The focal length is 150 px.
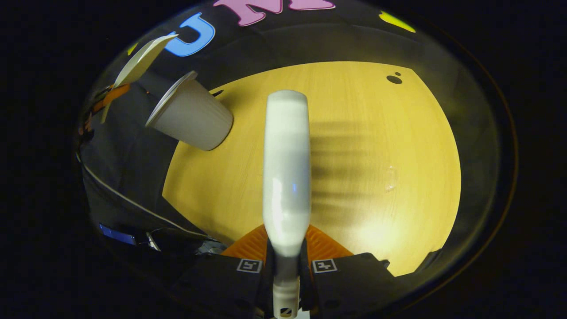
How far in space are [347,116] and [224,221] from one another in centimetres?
43.3

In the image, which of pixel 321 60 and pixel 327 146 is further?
pixel 321 60

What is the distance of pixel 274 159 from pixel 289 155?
0.42 inches

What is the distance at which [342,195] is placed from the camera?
0.813ft

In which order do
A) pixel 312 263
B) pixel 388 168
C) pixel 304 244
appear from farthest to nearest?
pixel 388 168, pixel 304 244, pixel 312 263

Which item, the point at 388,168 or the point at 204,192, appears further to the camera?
the point at 204,192

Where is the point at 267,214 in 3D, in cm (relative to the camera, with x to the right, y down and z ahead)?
(-1.2, 4.1, 9.4)

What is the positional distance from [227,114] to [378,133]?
443mm

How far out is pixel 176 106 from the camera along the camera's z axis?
0.242 meters

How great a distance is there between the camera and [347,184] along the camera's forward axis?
0.824 ft

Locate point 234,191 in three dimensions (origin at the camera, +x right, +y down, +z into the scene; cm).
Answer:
(-12.8, 8.2, 34.3)

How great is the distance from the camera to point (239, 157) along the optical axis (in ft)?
1.228

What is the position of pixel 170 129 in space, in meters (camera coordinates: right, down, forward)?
(-0.304, -0.101, 0.276)

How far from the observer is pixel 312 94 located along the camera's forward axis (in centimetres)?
36.3

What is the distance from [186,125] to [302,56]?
514mm

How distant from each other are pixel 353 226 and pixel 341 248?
6.78 inches

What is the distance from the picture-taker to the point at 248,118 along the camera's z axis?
16.62 inches

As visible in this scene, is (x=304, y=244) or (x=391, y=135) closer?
(x=304, y=244)

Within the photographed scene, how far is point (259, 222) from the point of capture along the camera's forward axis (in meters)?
0.290

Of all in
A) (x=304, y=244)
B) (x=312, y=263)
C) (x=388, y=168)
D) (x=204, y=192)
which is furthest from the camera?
(x=204, y=192)

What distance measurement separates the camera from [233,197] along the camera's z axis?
33.8 cm

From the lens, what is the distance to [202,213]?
35.8 centimetres

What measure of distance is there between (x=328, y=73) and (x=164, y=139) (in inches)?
33.37
